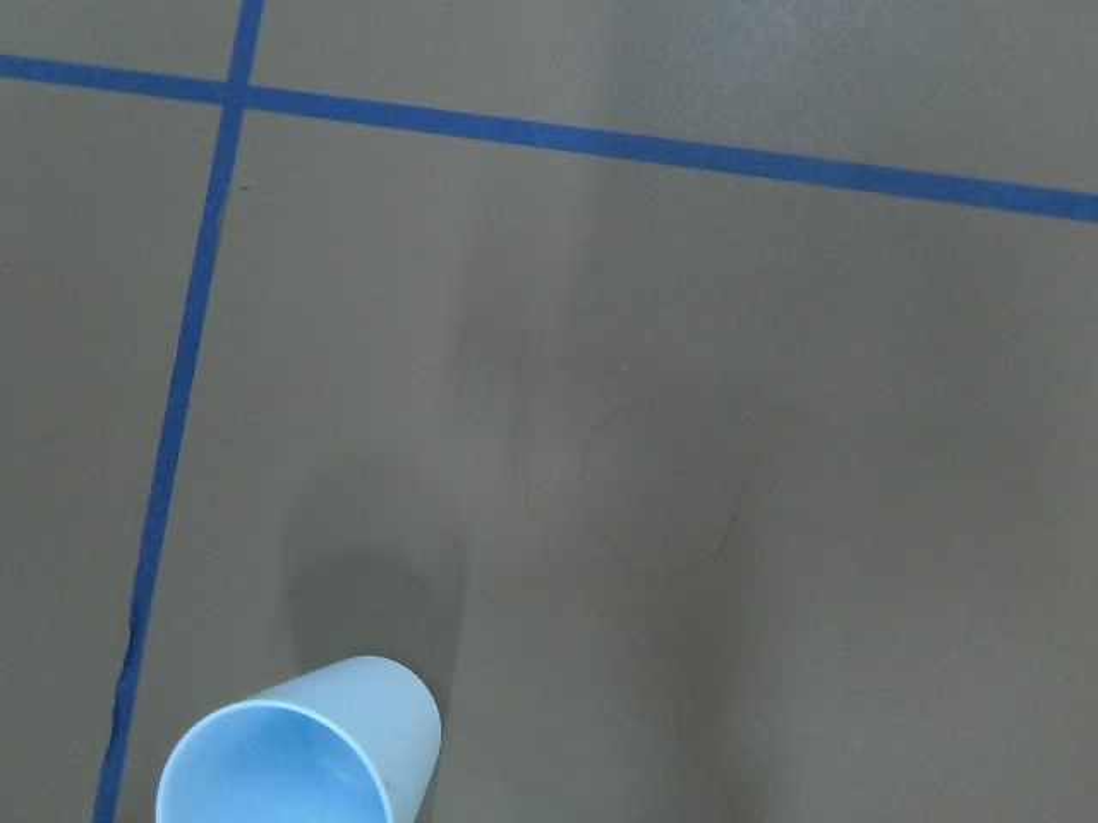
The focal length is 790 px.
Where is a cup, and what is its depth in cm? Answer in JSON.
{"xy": [249, 755], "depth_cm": 28.0}
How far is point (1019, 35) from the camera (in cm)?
28.4
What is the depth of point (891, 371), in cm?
29.0
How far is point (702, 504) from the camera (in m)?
0.300
